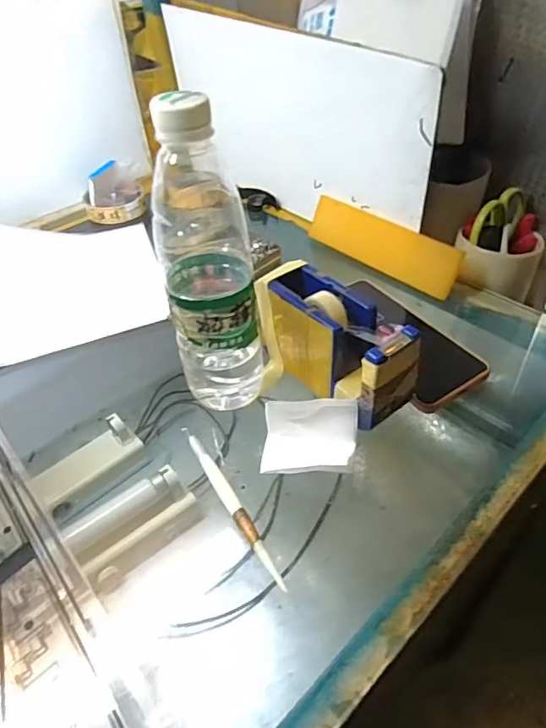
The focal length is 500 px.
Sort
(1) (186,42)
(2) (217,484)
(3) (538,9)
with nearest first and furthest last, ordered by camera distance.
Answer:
(2) (217,484) < (3) (538,9) < (1) (186,42)

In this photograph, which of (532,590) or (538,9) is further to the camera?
(532,590)

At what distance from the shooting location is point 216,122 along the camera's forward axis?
67.0cm

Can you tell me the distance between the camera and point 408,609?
0.952ft

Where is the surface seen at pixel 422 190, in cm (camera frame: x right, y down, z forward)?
(14.3, -16.7, 47.5)

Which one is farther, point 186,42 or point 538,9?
point 186,42

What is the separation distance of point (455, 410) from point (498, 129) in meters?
0.313

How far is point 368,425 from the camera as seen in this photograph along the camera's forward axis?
0.360 meters

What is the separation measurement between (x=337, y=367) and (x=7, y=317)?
0.363 metres

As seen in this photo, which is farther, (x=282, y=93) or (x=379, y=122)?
(x=282, y=93)

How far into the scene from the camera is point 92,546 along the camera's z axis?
456 mm

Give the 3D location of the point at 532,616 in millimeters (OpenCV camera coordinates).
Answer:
(518, 504, 986)

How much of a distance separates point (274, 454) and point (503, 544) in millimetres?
881

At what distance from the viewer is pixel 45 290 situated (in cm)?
55.4

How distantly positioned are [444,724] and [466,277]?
33.83 inches

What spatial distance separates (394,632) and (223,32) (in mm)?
630

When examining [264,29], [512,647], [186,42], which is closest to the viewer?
[264,29]

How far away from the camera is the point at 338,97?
19.77 inches

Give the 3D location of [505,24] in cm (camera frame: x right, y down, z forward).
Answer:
(22.1, -32.3, 47.1)

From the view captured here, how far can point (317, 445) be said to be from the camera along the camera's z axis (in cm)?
36.7

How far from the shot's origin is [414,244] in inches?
20.02

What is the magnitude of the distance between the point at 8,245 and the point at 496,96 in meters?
0.551

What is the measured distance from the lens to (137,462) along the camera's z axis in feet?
1.907
